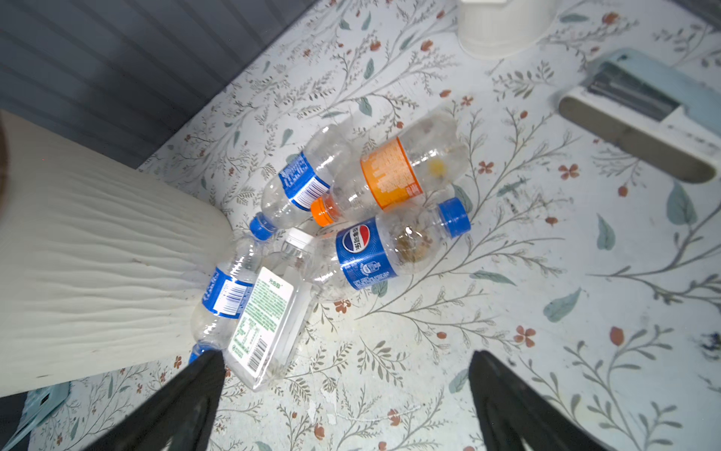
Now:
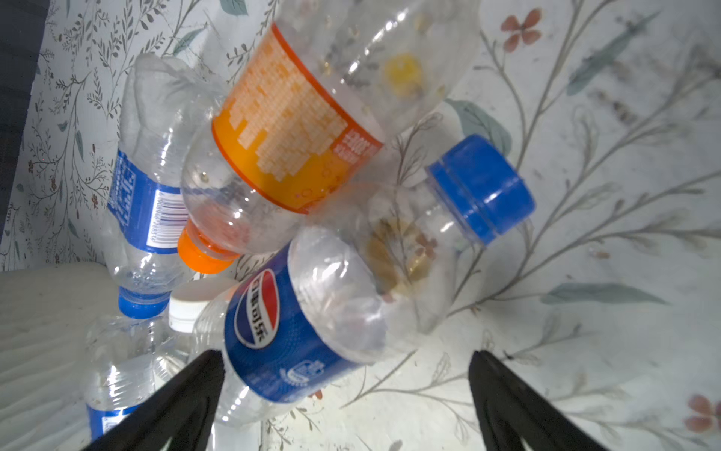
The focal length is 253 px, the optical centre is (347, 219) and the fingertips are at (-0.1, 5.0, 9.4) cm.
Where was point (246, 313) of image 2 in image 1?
[350, 238]
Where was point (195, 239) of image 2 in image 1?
[323, 204]
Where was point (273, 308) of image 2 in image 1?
[366, 238]
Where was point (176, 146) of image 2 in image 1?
[331, 163]
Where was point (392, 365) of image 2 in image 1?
[392, 298]
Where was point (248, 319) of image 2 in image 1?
[351, 240]
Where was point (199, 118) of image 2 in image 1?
[345, 155]
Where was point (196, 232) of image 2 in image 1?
[326, 202]
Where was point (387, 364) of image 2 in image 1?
[389, 297]
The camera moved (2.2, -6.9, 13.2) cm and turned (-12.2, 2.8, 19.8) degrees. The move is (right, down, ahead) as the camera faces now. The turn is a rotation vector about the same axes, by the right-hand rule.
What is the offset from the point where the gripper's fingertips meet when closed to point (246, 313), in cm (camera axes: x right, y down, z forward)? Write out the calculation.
Match in image 1: (350, 238)
Lens distortion: small
With the camera's turn undone = (350, 238) rotated by (12.2, -2.8, -19.8) degrees = (335, 185)
Disparity in y = 185 - 313 = -128 px
Pixels from centre = 185 - 219 = -34 px
Depth = (focal length × move down - pixels from centre × move ahead) / disparity = (253 × (-6.9) - (-34) × 13.2) / (-128) = (-1745.7 - (-448.8)) / (-128) = -1296.9 / (-128) = 10.1 cm
Right of the camera ≈ -4.1 cm
Down from the camera ≈ 3.5 cm
From the fingertips = (right, down, depth) - fingertips = (-4.1, 3.5, 10.1) - (-0.1, 5.0, 9.4) = (-4.0, -1.5, 0.7) cm
If I closed now, would that point be between the fingertips? maybe
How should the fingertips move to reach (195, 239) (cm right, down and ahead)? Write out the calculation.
Match in image 1: (323, 204)
Lens distortion: small
With the camera's turn undone = (323, 204) rotated by (12.2, -2.8, -19.8) degrees = (296, 161)
Disparity in x = 296 - 195 = 101 px
Pixels from centre = 296 - 347 = -51 px
Depth = (focal length × move right - pixels from centre × move ahead) / disparity = (253 × 2.2 - (-51) × 13.2) / 101 = (556.6 - (-673.2)) / 101 = 1229.8 / 101 = 12.2 cm
Right of the camera = (x - centre x) × depth / focal length = (195 - 347) × 12.2 / 253 = -7.3 cm
Down from the camera = (y - centre y) × depth / focal length = (239 - 219) × 12.2 / 253 = 1.0 cm
From the fingertips = (right, down, depth) - fingertips = (-7.3, 1.0, 12.2) - (-0.1, 5.0, 9.4) = (-7.2, -4.0, 2.8) cm
If I closed now, would that point be between the fingertips? no
